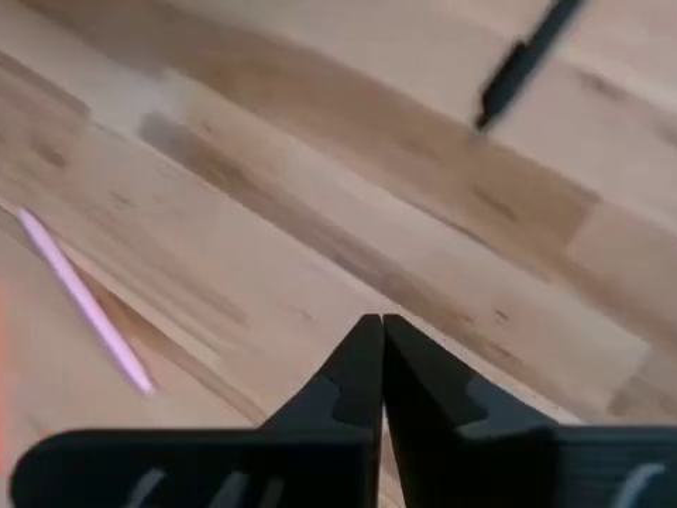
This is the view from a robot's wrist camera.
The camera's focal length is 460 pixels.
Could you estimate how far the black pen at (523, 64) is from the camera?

0.202 m

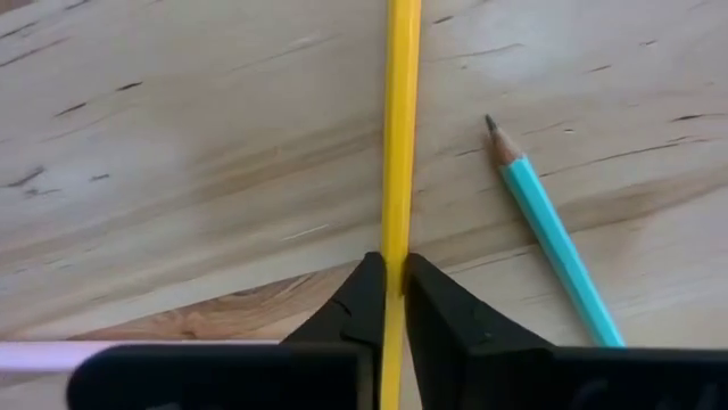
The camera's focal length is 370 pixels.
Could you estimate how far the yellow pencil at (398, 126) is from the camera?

0.093 m

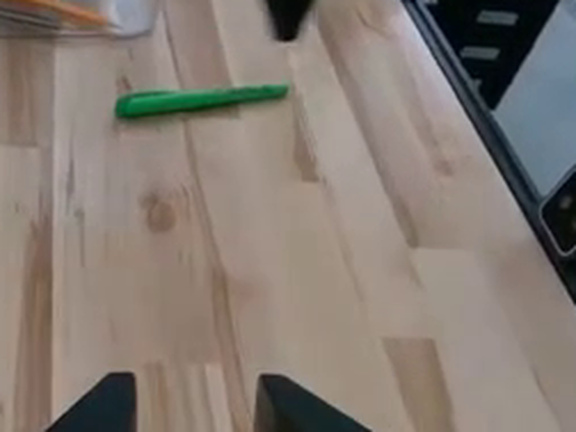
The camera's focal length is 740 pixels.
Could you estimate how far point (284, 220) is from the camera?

0.480 m

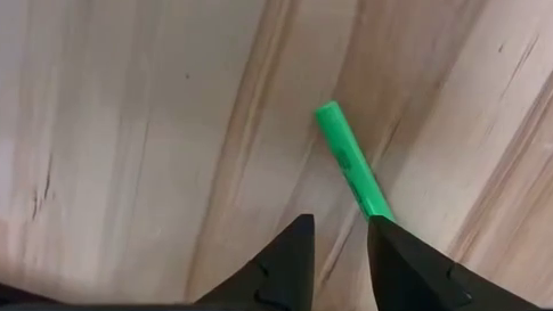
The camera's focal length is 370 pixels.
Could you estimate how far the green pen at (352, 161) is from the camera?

0.134 m

